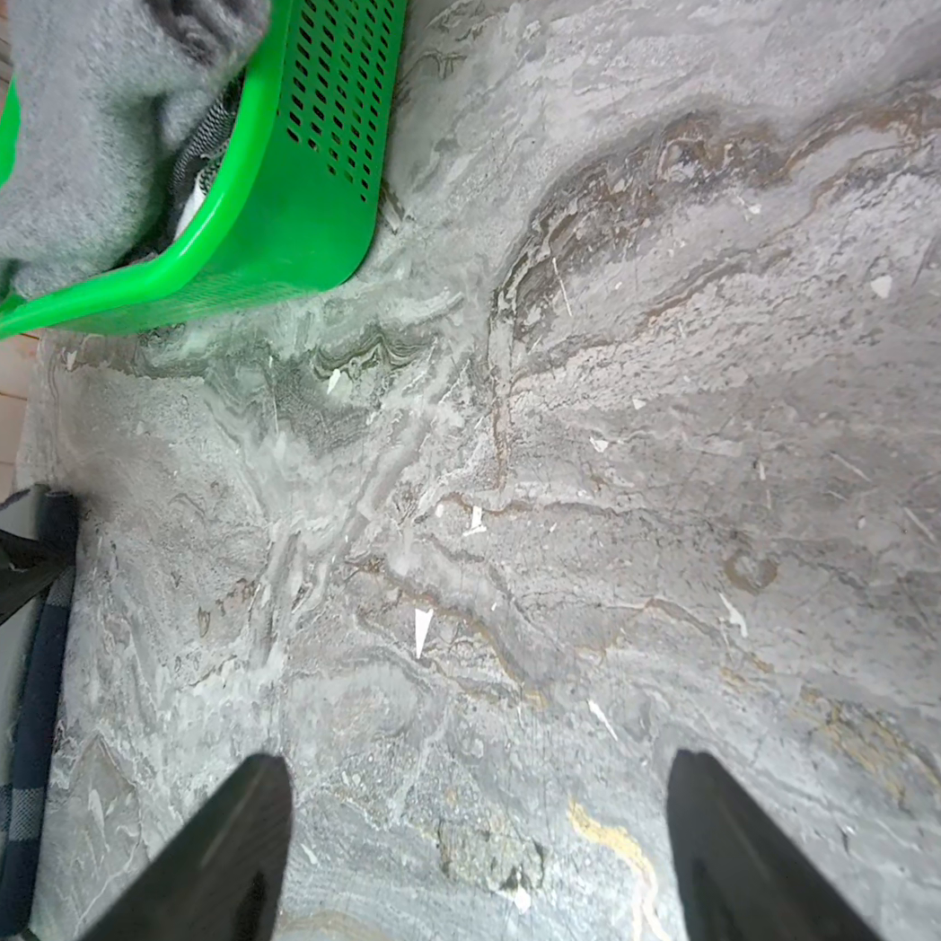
**Before approaching the basket at <309, 144>, how far must I move horizontally and vertically to be lined up? Give it in cm.**
8.4cm left, then 7.9cm up

**Ignoring left-right and up-down, how far ahead of the fingers along the approach axis is the basket at <309, 144>? Give it in cm.**
approximately 23.2cm

